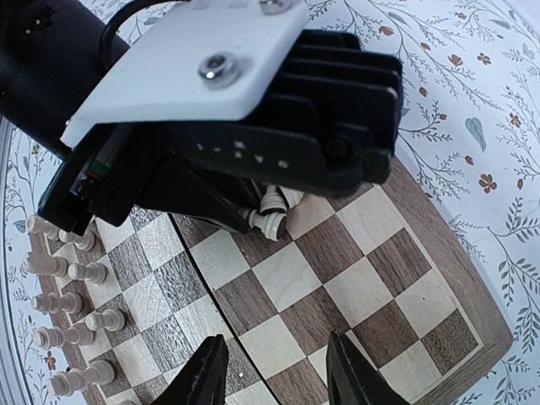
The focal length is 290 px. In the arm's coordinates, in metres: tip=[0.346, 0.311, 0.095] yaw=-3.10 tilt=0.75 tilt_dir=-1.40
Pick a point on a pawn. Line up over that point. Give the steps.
Pawn: at (111, 321)
Where the gripper would land: (288, 325)
Offset right in the image ≈ -0.113 m
Offset up in the image ≈ -0.003 m
Image right, in the arm's axes = (cos(yaw), sin(yaw)) = (cos(-3.10), sin(-3.10)) = (-0.999, -0.042)
Image up, in the arm's axes = (-sin(yaw), cos(yaw)) = (0.042, -0.999)
Move = offset right · image right + offset up · image up = -0.113 · (-0.999, -0.042) + (-0.003) · (0.042, -0.999) = (0.113, 0.008) m
New position = tip + move = (0.346, 0.311) + (0.113, 0.008) = (0.459, 0.319) m
Distance to move = √(0.113² + 0.008²) = 0.113 m
Lined up already (within 0.02 m)? 0.113 ≥ 0.02, so no
